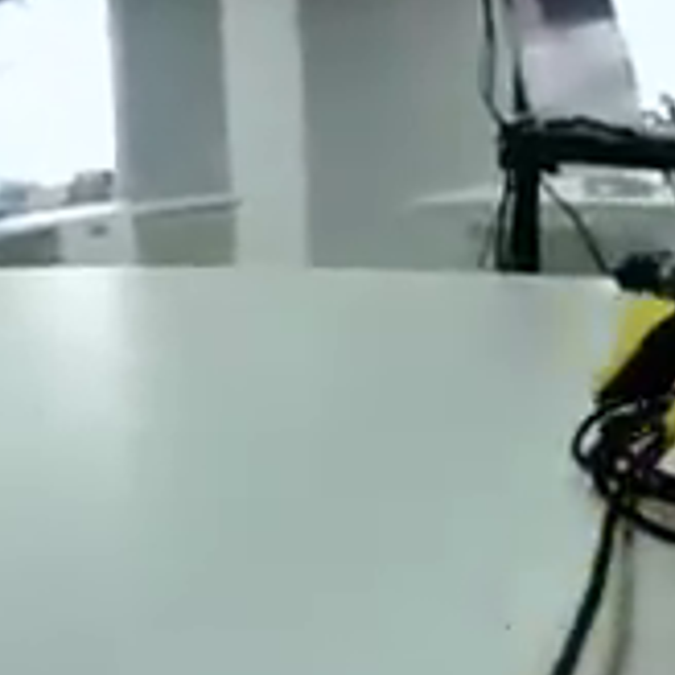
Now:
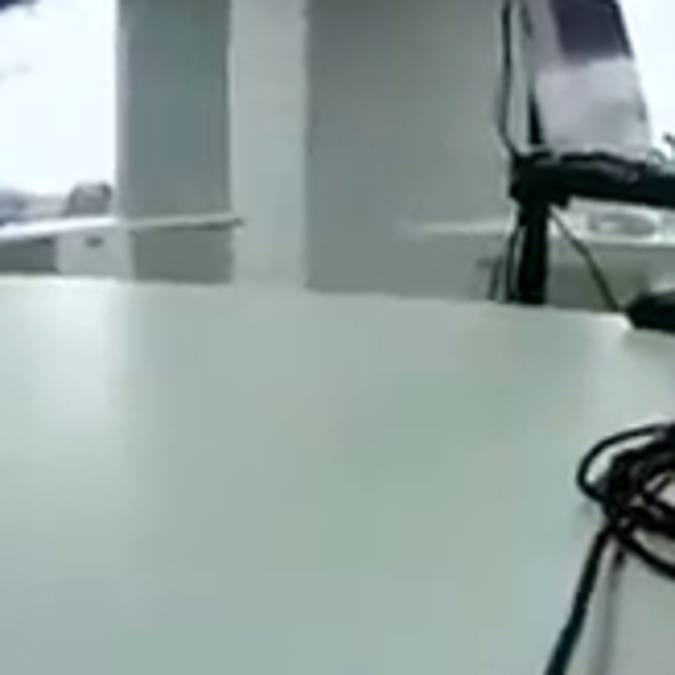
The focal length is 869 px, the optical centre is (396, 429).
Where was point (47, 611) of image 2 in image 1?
[42, 589]
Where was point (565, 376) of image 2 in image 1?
[558, 343]
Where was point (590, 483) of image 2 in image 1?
[583, 452]
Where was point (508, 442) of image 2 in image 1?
[502, 414]
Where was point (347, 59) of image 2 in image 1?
[341, 34]
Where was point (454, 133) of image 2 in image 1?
[443, 105]
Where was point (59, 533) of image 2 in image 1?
[55, 515]
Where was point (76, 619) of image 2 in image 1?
[69, 595]
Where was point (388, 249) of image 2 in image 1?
[392, 220]
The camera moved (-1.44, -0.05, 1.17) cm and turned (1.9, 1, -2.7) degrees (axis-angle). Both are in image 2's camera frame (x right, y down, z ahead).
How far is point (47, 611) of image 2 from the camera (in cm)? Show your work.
Same point in image 1: (42, 589)
Lens distortion: too large to triangulate
Depth ~ 23.6 cm
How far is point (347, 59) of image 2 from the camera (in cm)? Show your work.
Same point in image 1: (341, 34)
Lens distortion: too large to triangulate
Depth ~ 520.5 cm
